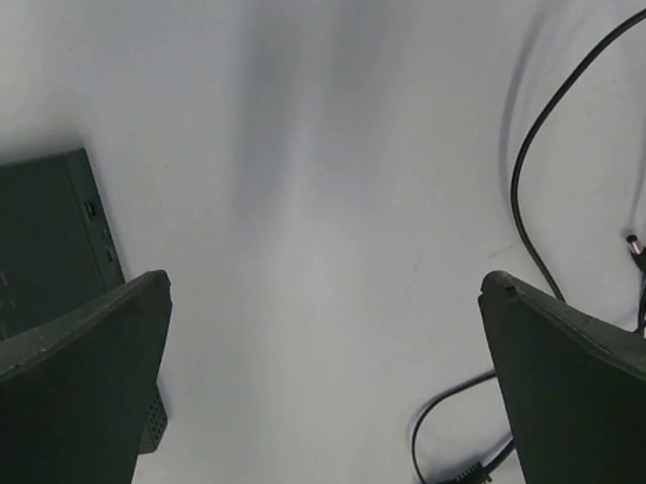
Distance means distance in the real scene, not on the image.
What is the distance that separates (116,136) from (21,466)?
207mm

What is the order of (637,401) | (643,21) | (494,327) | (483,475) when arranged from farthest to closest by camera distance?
(483,475) > (643,21) > (494,327) > (637,401)

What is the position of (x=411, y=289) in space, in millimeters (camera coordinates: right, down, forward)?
(47, 25, 286)

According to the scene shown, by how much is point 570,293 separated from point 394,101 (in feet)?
0.459

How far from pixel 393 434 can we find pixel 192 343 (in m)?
0.125

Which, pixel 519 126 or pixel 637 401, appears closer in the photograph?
pixel 637 401

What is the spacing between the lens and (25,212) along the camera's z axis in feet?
0.814

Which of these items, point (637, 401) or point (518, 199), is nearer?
point (637, 401)

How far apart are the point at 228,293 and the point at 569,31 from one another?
0.211 metres

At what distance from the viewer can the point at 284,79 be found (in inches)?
9.96

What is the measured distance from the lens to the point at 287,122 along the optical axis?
259 mm

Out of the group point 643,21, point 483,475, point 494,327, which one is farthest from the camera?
point 483,475

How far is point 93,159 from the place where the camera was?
0.265 m

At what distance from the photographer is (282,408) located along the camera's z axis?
1.010 ft

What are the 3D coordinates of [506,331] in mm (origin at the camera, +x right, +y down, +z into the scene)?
(44, 21, 130)

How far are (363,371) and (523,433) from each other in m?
0.184

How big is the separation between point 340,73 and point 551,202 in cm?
12.4

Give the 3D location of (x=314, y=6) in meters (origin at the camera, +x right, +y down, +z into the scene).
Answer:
(-0.004, -0.108, 0.243)

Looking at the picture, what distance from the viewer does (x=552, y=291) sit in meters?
0.286

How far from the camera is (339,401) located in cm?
30.7

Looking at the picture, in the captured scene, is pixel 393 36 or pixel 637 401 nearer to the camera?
pixel 637 401

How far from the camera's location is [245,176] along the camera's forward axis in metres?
0.267

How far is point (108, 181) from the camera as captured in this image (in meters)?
0.268
